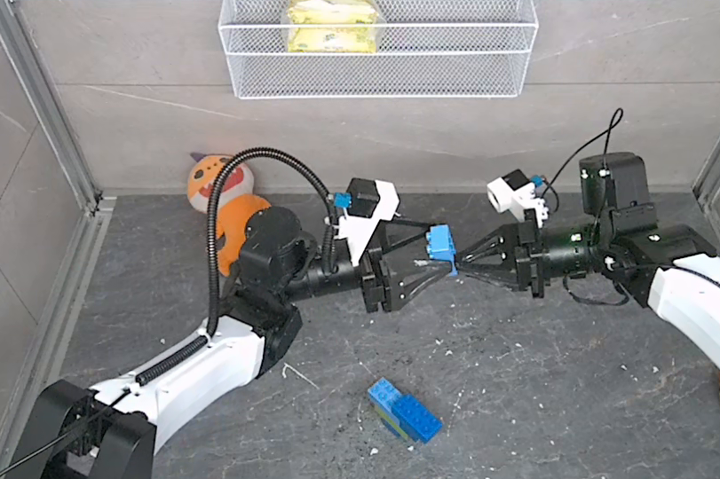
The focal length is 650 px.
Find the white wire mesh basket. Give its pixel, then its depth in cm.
(316, 40), 88.3 cm
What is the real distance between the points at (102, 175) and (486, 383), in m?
0.803
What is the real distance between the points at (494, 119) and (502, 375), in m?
0.450
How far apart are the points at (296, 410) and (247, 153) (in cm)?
46.8
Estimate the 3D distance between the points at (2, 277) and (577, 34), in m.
0.972
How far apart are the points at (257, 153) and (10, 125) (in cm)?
61.4
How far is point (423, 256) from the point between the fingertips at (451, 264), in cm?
5.9
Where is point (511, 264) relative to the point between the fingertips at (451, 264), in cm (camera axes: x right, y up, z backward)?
6.0, 0.1, 4.3
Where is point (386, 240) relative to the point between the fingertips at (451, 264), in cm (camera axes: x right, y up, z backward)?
-7.5, 2.8, -1.0
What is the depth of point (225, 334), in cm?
61.9
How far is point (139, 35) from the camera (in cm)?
101.9
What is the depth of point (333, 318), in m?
1.047
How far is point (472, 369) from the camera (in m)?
0.993
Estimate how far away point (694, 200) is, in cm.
126.0
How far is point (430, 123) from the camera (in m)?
1.152
